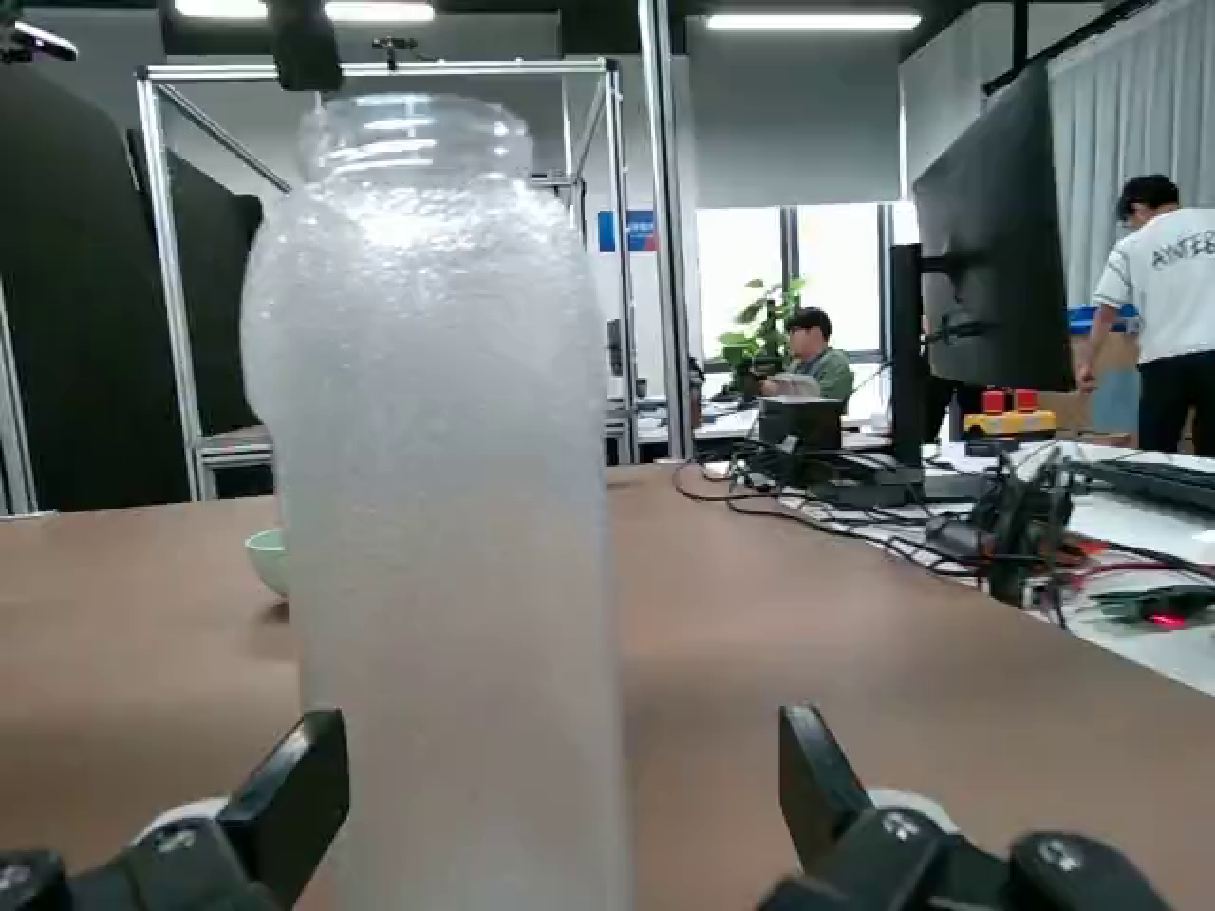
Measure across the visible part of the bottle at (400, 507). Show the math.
Physical size ≈ 7.2 cm
Edge pixels: (283, 513), (604, 497)
Apparent size = sqrt((604 - 283)^2 + (513 - 497)^2) = 321 px
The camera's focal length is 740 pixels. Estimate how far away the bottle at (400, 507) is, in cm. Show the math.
Depth = focal length * physical size / apparent size = 740 * 7.2 / 321 = 16.6 cm
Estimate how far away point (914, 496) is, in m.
0.834
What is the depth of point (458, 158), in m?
0.161
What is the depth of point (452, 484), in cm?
15.5
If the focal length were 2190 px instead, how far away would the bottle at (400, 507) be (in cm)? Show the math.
Depth = focal length * physical size / apparent size = 2190 * 7.2 / 321 = 49.1 cm
